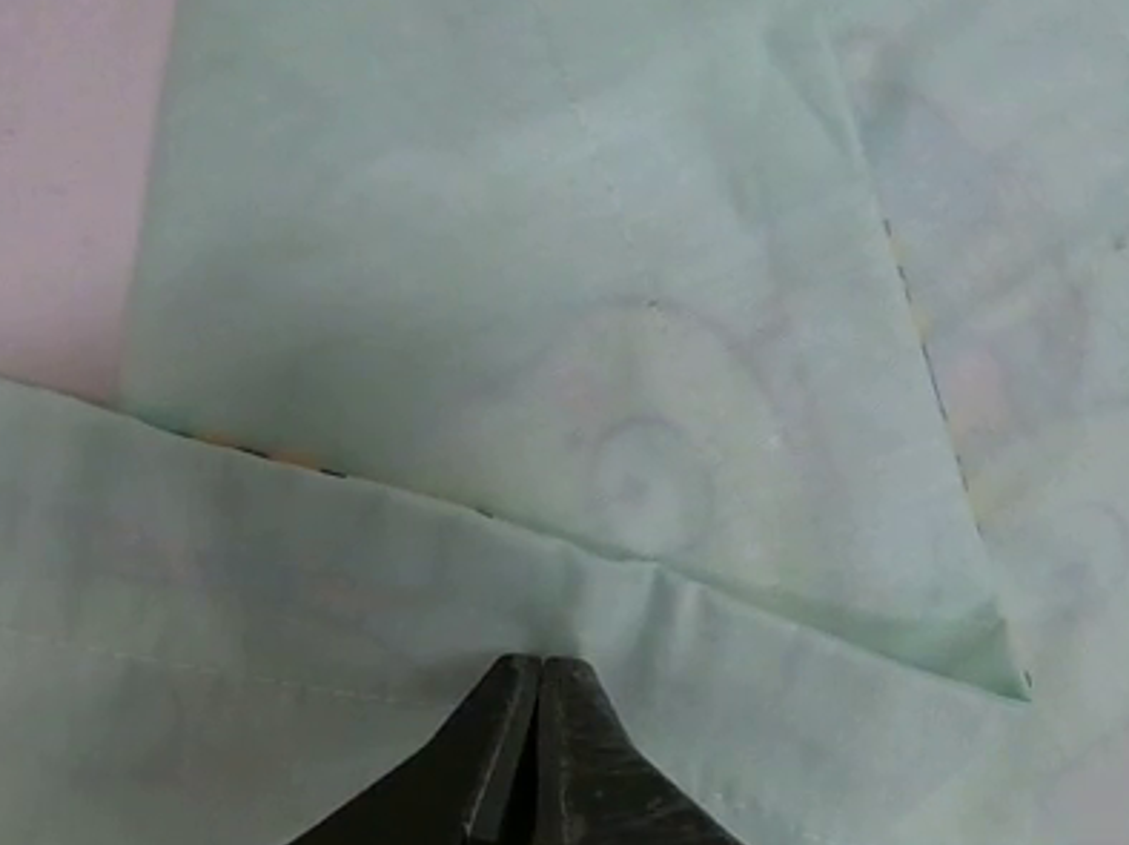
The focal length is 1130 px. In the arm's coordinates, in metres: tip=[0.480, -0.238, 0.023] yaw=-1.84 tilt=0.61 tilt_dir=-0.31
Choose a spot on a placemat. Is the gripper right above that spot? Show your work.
Placemat: pixel (603, 282)
Going straight down, the gripper lands at: (537, 676)
Offset right in the picture ~ 0.008 m
Offset up in the picture ~ 0.051 m
Picture right, in the arm's axes = (cos(yaw), sin(yaw)) = (cos(-1.84), sin(-1.84)) = (-0.266, -0.964)
Picture up, in the arm's axes = (-sin(yaw), cos(yaw)) = (0.964, -0.266)
Move = offset right * picture right + offset up * picture up = 0.008 * (-0.266, -0.964) + 0.051 * (0.964, -0.266) = (0.047, -0.021) m
Target = tip + move = (0.480, -0.238) + (0.047, -0.021) = (0.527, -0.259) m
Length of the move = sqrt(0.047**2 + (-0.021)**2) = 0.051 m
Lined up (within 0.02 m)? 0.051 >= 0.02, so no
